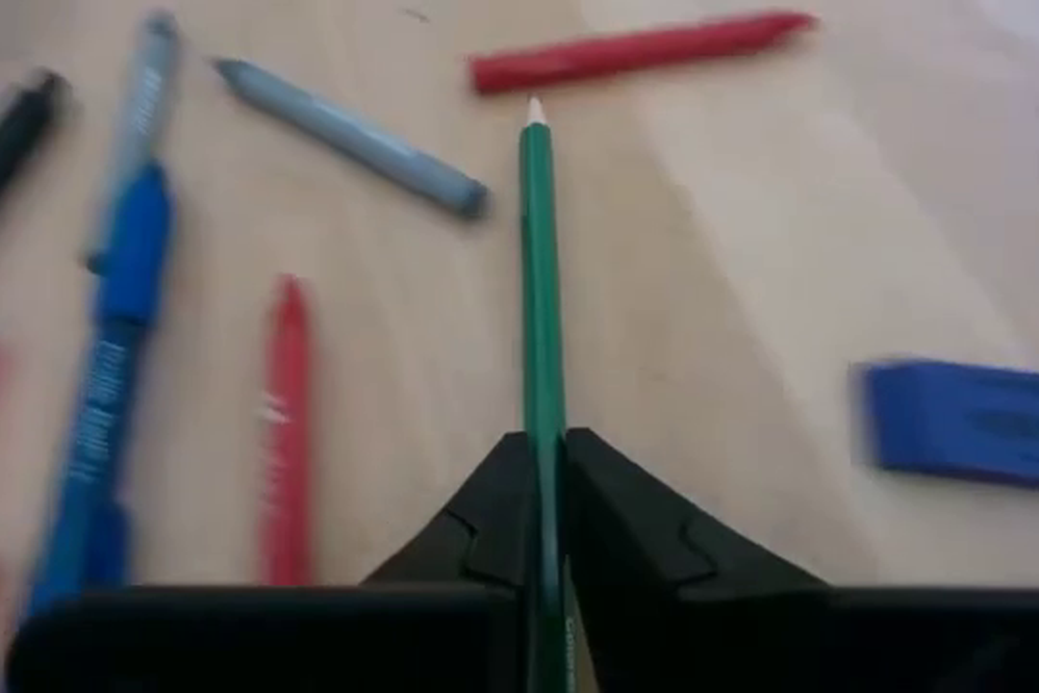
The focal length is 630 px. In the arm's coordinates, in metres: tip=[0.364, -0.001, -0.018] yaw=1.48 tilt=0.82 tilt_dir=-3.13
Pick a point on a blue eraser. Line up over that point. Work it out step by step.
Blue eraser: at (980, 424)
Where the gripper would land: (544, 455)
Gap right in the picture ≈ 0.069 m
Gap up in the picture ≈ 0.000 m
Picture right, in the arm's axes = (cos(yaw), sin(yaw)) = (cos(1.48), sin(1.48)) = (0.091, 0.996)
Picture up, in the arm's axes = (-sin(yaw), cos(yaw)) = (-0.996, 0.091)
Move = gap right × picture right + gap up × picture up = 0.069 × (0.091, 0.996) + 0.000 × (-0.996, 0.091) = (0.006, 0.069) m
Target = tip + move = (0.364, -0.001) + (0.006, 0.069) = (0.370, 0.068) m
Length of the move = √(0.006² + 0.069²) = 0.069 m
Lined up before the move (within 0.02 m)? 0.069 ≥ 0.02, so no
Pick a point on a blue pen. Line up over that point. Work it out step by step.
Blue pen: at (118, 366)
Where the gripper would land: (544, 455)
Gap right in the picture ≈ -0.074 m
Gap up in the picture ≈ 0.013 m
Picture right, in the arm's axes = (cos(yaw), sin(yaw)) = (cos(1.48), sin(1.48)) = (0.091, 0.996)
Picture up, in the arm's axes = (-sin(yaw), cos(yaw)) = (-0.996, 0.091)
Move = gap right × picture right + gap up × picture up = -0.074 × (0.091, 0.996) + 0.013 × (-0.996, 0.091) = (-0.020, -0.073) m
Target = tip + move = (0.364, -0.001) + (-0.020, -0.073) = (0.344, -0.074) m
Length of the move = √((-0.020)² + (-0.073)²) = 0.076 m
Lined up before the move (within 0.02 m)? 0.076 ≥ 0.02, so no
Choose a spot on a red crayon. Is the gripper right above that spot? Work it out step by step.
Red crayon: at (283, 424)
Where the gripper would land: (544, 455)
Gap right in the picture ≈ -0.042 m
Gap up in the picture ≈ 0.002 m
Picture right, in the arm's axes = (cos(yaw), sin(yaw)) = (cos(1.48), sin(1.48)) = (0.091, 0.996)
Picture up, in the arm's axes = (-sin(yaw), cos(yaw)) = (-0.996, 0.091)
Move = gap right × picture right + gap up × picture up = -0.042 × (0.091, 0.996) + 0.002 × (-0.996, 0.091) = (-0.006, -0.042) m
Target = tip + move = (0.364, -0.001) + (-0.006, -0.042) = (0.358, -0.043) m
Length of the move = √((-0.006)² + (-0.042)²) = 0.042 m
Lined up (within 0.02 m)? 0.042 ≥ 0.02, so no
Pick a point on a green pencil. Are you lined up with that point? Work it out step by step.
Green pencil: at (537, 289)
Where the gripper would land: (544, 455)
Gap right in the picture ≈ 0.001 m
Gap up in the picture ≈ 0.027 m
Picture right, in the arm's axes = (cos(yaw), sin(yaw)) = (cos(1.48), sin(1.48)) = (0.091, 0.996)
Picture up, in the arm's axes = (-sin(yaw), cos(yaw)) = (-0.996, 0.091)
Move = gap right × picture right + gap up × picture up = 0.001 × (0.091, 0.996) + 0.027 × (-0.996, 0.091) = (-0.027, 0.003) m
Target = tip + move = (0.364, -0.001) + (-0.027, 0.003) = (0.337, 0.002) m
Length of the move = √((-0.027)² + 0.003²) = 0.027 m
Lined up (within 0.02 m)? 0.027 ≥ 0.02, so no
